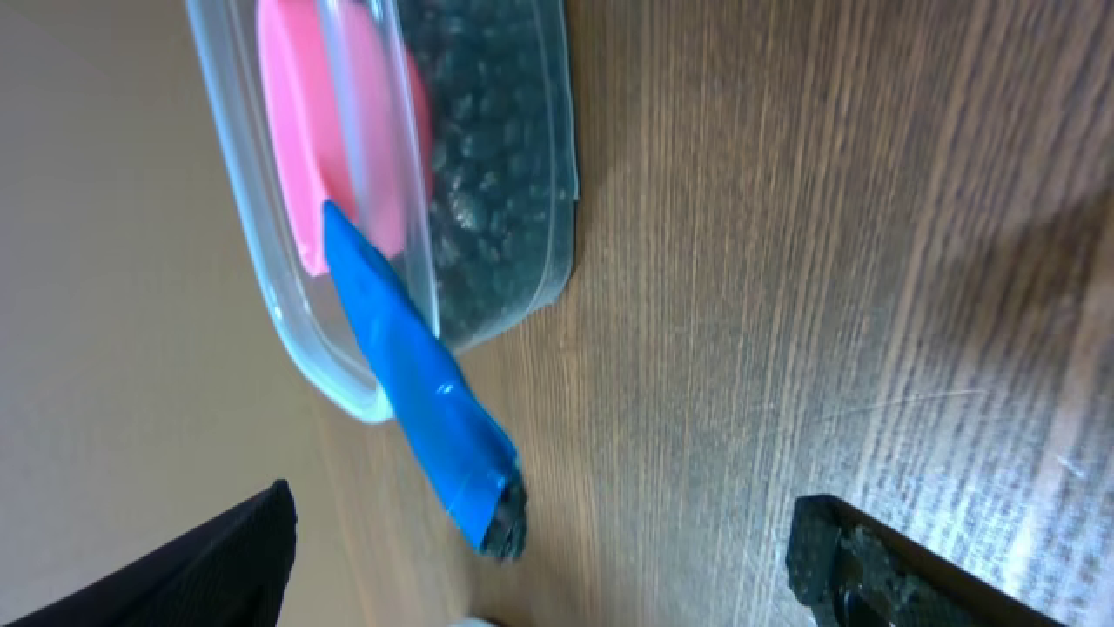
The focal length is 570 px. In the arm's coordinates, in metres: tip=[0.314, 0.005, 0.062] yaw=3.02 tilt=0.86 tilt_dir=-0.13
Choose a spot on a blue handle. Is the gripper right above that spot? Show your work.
Blue handle: pixel (465, 453)
Spot straight below the gripper: (779, 375)
Offset right in the image ~ -0.001 m
Offset up in the image ~ 0.020 m, ignoring height (the point only appears below the landing spot because of the viewpoint)
Image right, in the arm's axes = (cos(yaw), sin(yaw)) = (cos(3.02), sin(3.02)) = (-0.993, 0.121)
Image up, in the arm's axes = (-sin(yaw), cos(yaw)) = (-0.121, -0.993)
Move = offset right * image right + offset up * image up = -0.001 * (-0.993, 0.121) + 0.020 * (-0.121, -0.993) = (-0.001, -0.020) m
New position = tip + move = (0.314, 0.005) + (-0.001, -0.020) = (0.313, -0.015) m
Length of the move = sqrt((-0.001)**2 + (-0.020)**2) = 0.02002 m
Lined up (within 0.02 m)? 0.02002 >= 0.02, so no
